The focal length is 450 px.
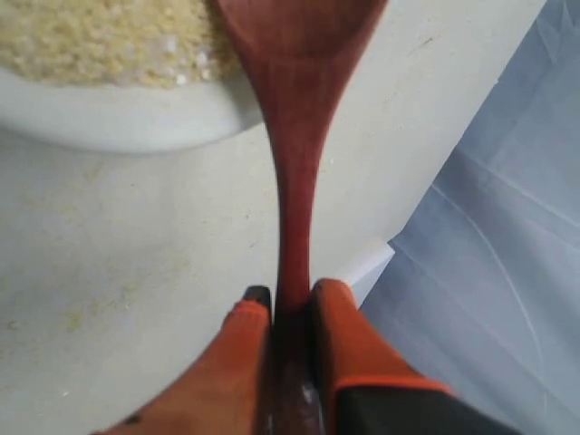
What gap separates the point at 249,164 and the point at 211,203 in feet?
0.098

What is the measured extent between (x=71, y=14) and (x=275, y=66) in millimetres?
39

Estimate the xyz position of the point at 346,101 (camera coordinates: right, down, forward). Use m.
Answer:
(0.035, -0.058, 0.268)

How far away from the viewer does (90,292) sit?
22.7cm

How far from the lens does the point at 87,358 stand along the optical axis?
280 mm

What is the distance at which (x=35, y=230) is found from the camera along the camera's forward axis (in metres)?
0.171

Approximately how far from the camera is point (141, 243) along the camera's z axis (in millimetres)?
227

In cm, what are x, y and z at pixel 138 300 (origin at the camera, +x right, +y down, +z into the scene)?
(-9.0, 6.1, 26.9)

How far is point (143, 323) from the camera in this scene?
0.975 ft

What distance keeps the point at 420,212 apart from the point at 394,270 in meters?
0.181

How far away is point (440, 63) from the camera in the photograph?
0.323 metres

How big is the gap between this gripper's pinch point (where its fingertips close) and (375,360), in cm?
4.3

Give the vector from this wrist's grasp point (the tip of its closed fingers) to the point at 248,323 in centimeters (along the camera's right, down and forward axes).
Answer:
(-1.0, -0.7, -2.5)

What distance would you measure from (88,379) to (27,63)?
0.287 meters

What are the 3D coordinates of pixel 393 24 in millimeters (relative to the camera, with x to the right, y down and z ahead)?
(56, -94, 241)

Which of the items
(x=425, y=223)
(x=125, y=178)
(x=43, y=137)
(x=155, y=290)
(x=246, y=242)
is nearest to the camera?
(x=43, y=137)

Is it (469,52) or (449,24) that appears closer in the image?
(449,24)

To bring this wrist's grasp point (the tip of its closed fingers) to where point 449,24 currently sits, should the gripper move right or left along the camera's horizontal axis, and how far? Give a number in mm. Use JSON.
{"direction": "right", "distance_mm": 101}

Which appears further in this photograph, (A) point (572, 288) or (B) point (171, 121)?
(A) point (572, 288)

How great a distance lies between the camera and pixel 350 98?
26.8cm

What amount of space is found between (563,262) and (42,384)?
63.4 cm

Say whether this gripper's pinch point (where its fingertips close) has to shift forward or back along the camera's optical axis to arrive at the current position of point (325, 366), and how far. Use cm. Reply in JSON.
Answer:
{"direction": "back", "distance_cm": 2.5}

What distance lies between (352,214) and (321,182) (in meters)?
0.128

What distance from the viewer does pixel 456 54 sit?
332mm

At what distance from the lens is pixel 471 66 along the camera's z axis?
37.3cm

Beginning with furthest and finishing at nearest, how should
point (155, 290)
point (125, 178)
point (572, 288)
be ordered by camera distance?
point (572, 288) > point (155, 290) > point (125, 178)

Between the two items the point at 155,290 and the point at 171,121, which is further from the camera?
the point at 155,290
